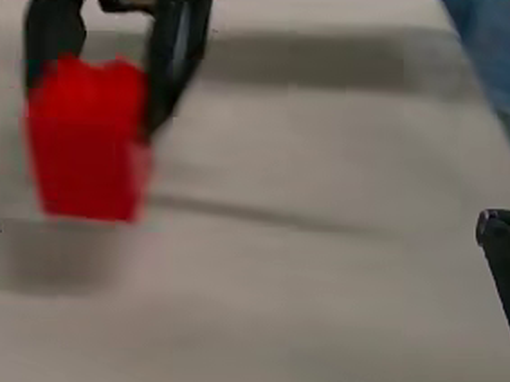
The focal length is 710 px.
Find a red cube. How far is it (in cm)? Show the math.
Position in the image: (83, 114)
Opposite edges: (88, 63), (88, 218)
Size in pixels = 218 - 63 = 155 px
True size: about 4.9 cm
Depth = focal length * true size / size in pixels = 710 * 4.9 / 155 = 22.4 cm
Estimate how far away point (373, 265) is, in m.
0.234
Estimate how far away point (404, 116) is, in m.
0.316
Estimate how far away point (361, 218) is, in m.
0.255
